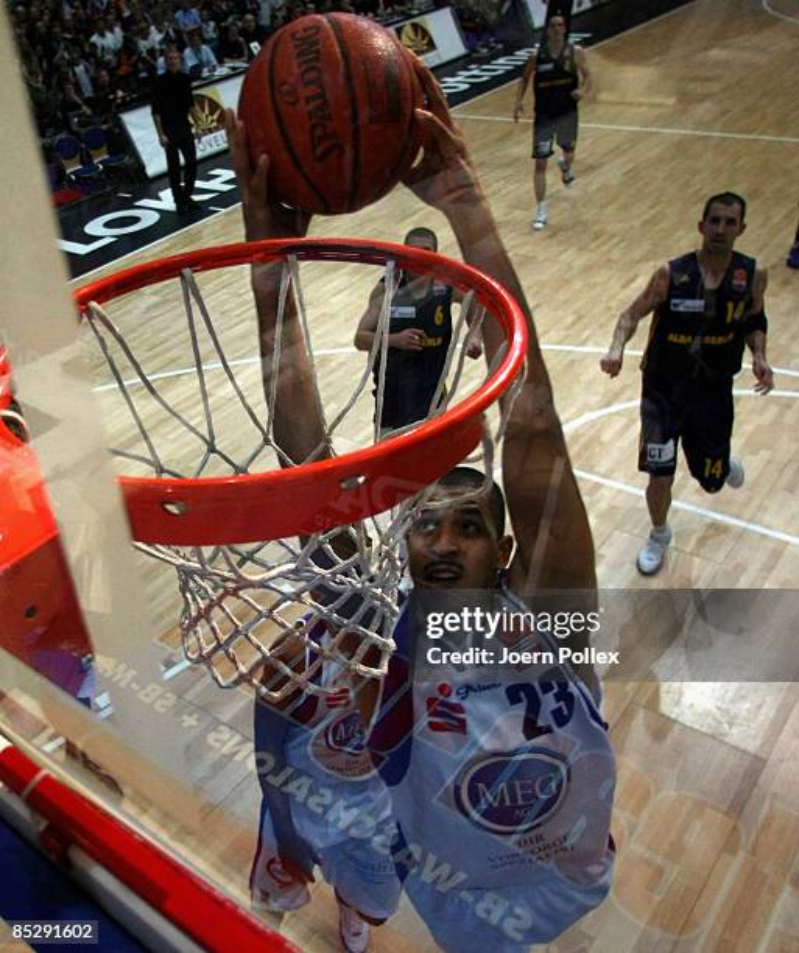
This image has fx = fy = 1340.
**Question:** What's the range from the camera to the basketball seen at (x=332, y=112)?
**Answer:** 61.0 in.

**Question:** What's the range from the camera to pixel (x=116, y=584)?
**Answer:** 54.1 in.

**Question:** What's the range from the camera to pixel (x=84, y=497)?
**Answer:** 49.7 in.

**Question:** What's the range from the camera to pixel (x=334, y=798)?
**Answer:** 68.7 in.

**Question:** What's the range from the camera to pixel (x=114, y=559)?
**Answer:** 52.3 in.

